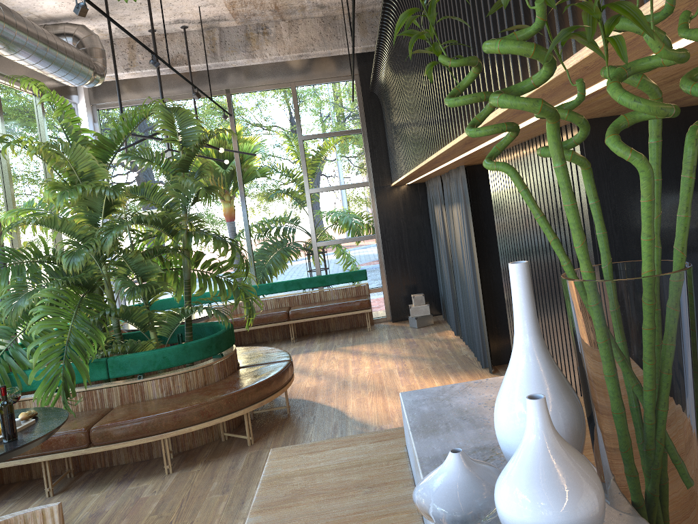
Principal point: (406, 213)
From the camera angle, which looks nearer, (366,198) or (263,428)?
(263,428)

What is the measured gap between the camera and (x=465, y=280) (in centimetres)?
648

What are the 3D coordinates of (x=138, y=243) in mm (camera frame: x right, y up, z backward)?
(-2536, -281, -5727)

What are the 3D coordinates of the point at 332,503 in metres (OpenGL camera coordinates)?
(-0.17, -0.68, -1.42)

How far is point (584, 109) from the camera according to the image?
2.61 meters

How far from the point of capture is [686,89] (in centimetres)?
86

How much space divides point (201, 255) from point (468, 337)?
3.04 metres

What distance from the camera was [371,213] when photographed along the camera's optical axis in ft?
30.4

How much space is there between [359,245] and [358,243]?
30mm

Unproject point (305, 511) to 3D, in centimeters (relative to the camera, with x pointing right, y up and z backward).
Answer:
(-23, -69, -140)

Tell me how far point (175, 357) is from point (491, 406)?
158 inches

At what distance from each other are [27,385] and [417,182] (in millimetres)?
5483

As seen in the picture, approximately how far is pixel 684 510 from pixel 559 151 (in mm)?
572

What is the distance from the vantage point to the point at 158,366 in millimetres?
4812

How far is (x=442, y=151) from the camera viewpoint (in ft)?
12.9

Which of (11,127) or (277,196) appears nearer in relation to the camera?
(11,127)

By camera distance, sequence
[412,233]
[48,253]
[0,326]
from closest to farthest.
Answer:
[0,326] → [48,253] → [412,233]

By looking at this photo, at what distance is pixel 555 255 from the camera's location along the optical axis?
3.65 m

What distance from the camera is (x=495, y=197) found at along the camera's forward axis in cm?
492

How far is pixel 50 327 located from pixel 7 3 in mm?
4060

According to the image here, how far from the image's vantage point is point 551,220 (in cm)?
361

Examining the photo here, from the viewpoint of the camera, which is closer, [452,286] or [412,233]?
[452,286]

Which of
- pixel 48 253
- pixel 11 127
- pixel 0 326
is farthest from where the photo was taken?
pixel 11 127
